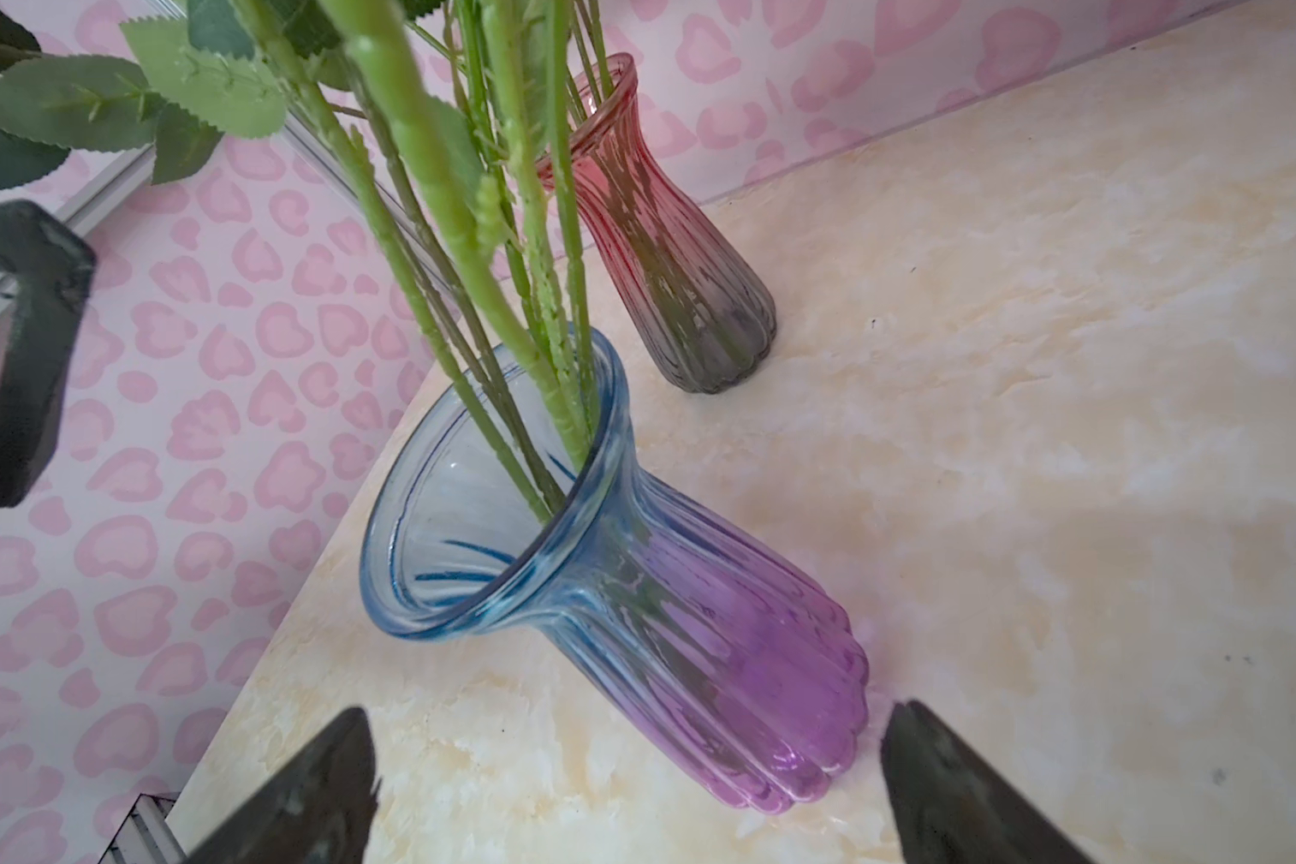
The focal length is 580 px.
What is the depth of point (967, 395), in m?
0.331
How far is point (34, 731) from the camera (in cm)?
58.3
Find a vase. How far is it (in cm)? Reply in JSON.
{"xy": [703, 633], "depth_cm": 20.0}
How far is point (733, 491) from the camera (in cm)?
39.2
